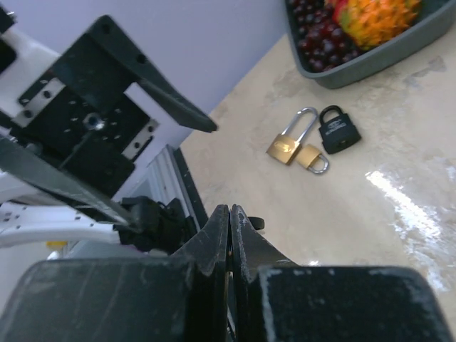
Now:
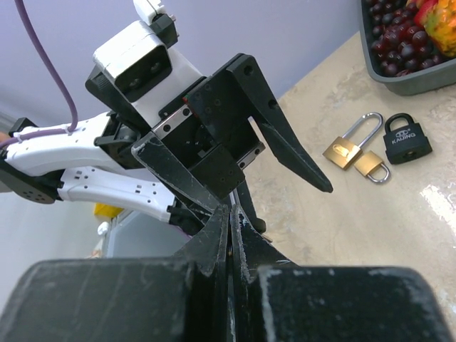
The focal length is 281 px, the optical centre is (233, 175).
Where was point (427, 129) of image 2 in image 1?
[356, 118]
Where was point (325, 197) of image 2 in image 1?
[273, 194]
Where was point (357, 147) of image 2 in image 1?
[296, 141]
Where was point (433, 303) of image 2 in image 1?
on the gripper
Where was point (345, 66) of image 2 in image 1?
[278, 66]
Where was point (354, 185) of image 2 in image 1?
[298, 179]
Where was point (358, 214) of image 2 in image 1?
[304, 206]
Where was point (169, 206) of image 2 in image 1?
[114, 225]
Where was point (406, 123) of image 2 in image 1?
[337, 114]
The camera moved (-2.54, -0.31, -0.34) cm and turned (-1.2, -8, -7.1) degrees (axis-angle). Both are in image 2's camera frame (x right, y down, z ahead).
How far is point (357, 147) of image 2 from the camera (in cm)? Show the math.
In image 1: (296, 141)
Lens distortion: small
With the camera's turn undone = (296, 141) rotated by (1.2, 8, 7.1) degrees = (343, 144)
Disparity in x = 343 - 357 = -14 px
Pixels from centre = 343 - 233 = 110 px
Depth = (focal length * move right - pixels from centre * move ahead) / disparity = (281 * (-2.54) - 110 * (-0.34)) / (-14) = (-713.74 - (-37.4)) / (-14) = -676.34 / (-14) = 48.3 cm
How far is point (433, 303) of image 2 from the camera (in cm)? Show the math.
In image 1: it moves with the camera, so can't triangulate
Depth by eye ~ 3.1 cm
